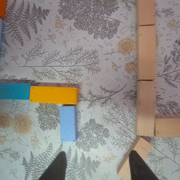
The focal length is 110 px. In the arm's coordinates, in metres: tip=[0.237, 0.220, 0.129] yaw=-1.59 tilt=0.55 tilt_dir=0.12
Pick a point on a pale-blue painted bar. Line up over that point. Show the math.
Pale-blue painted bar: pixel (68, 123)
Going straight down, the gripper lands at: (103, 128)
Gap right in the picture ≈ -0.063 m
Gap up in the picture ≈ 0.011 m
Picture right, in the arm's axes = (cos(yaw), sin(yaw)) = (cos(-1.59), sin(-1.59)) = (-0.019, -1.000)
Picture up, in the arm's axes = (-sin(yaw), cos(yaw)) = (1.000, -0.019)
Move = gap right × picture right + gap up × picture up = -0.063 × (-0.019, -1.000) + 0.011 × (1.000, -0.019) = (0.012, 0.063) m
Goal = tip + move = (0.237, 0.220) + (0.012, 0.063) = (0.249, 0.283) m
Length of the move = √(0.012² + 0.063²) = 0.064 m
Lined up before the move (within 0.02 m)? 0.064 ≥ 0.02, so no
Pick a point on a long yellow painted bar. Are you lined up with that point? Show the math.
Long yellow painted bar: pixel (54, 95)
Going straight down, the gripper lands at: (103, 128)
Gap right in the picture ≈ -0.091 m
Gap up in the picture ≈ 0.058 m
Picture right, in the arm's axes = (cos(yaw), sin(yaw)) = (cos(-1.59), sin(-1.59)) = (-0.019, -1.000)
Picture up, in the arm's axes = (-sin(yaw), cos(yaw)) = (1.000, -0.019)
Move = gap right × picture right + gap up × picture up = -0.091 × (-0.019, -1.000) + 0.058 × (1.000, -0.019) = (0.060, 0.090) m
Goal = tip + move = (0.237, 0.220) + (0.060, 0.090) = (0.297, 0.310) m
Length of the move = √(0.060² + 0.090²) = 0.108 m
Lined up (within 0.02 m)? 0.108 ≥ 0.02, so no
